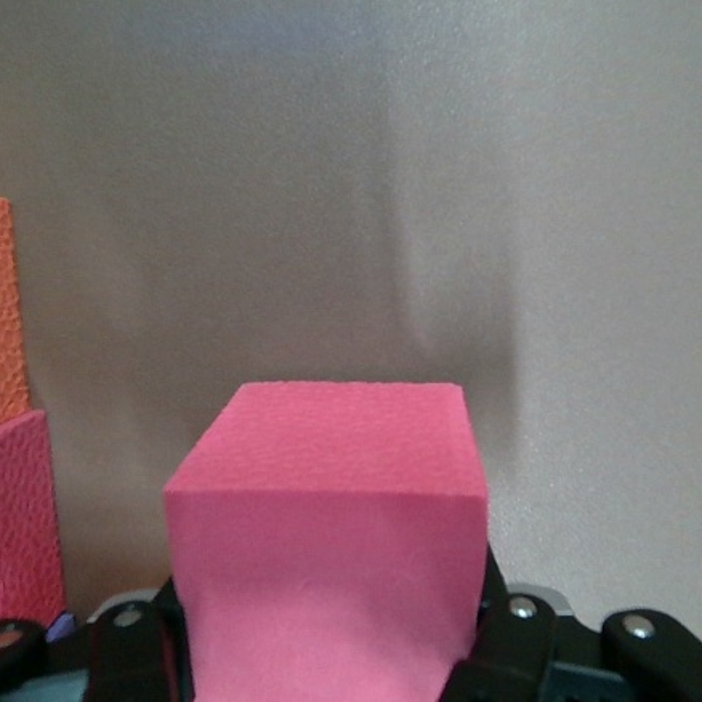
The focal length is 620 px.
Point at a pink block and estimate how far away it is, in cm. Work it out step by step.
Position in the image: (326, 505)
Endpoints: (170, 542), (486, 542)
Apparent size = 486 - 170 = 316 px
Actual size: about 5.6 cm
Distance from the camera = focal length * actual size / apparent size = 620 * 5.6 / 316 = 11.0 cm
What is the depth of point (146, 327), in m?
0.17
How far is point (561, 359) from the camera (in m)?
0.18
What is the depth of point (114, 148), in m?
0.17
